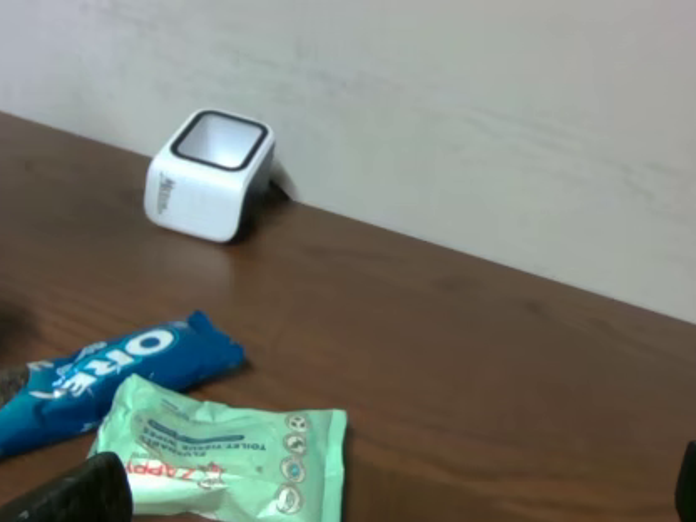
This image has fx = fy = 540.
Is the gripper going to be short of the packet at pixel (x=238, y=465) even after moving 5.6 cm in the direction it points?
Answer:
yes
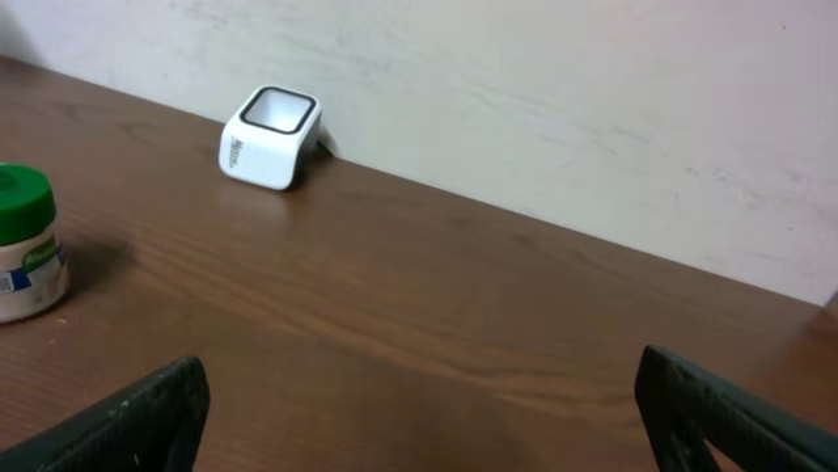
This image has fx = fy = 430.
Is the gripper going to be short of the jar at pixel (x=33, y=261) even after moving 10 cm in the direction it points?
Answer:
yes
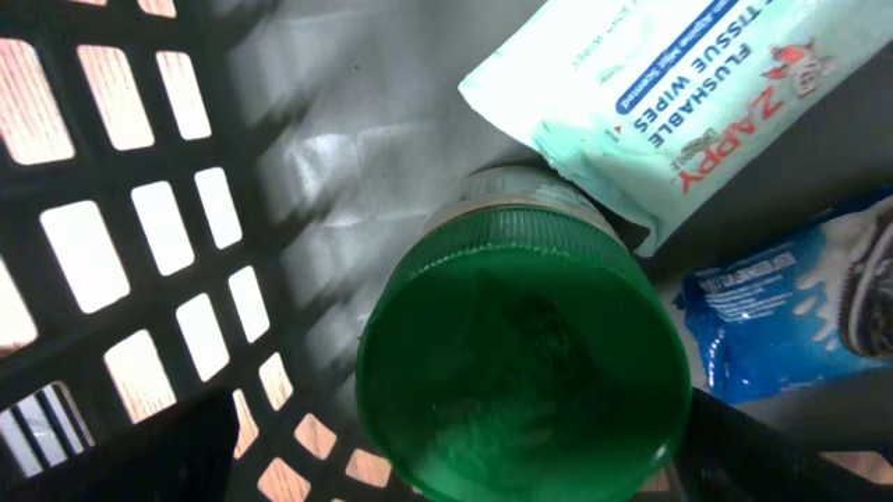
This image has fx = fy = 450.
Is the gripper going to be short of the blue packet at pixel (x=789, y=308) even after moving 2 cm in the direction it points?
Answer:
yes
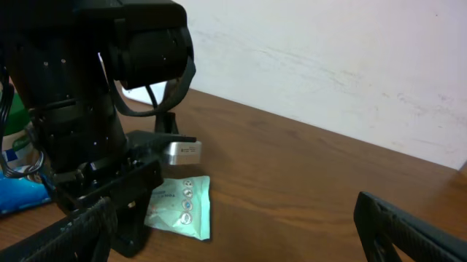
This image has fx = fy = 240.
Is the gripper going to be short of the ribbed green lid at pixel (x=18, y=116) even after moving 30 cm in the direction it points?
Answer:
no
